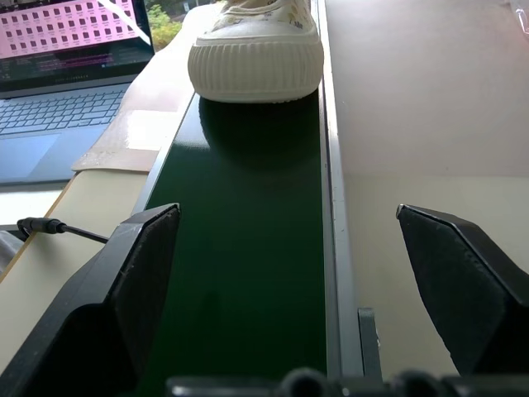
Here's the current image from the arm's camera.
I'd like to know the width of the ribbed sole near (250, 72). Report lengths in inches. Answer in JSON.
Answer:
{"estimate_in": 1.2}
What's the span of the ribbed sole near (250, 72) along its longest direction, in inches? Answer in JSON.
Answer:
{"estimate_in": 3.0}
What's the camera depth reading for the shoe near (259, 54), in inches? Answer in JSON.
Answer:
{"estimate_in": 6.8}
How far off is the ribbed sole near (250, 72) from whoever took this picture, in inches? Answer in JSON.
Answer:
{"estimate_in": 7.0}
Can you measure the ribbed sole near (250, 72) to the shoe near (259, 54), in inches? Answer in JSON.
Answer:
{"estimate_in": 0.4}
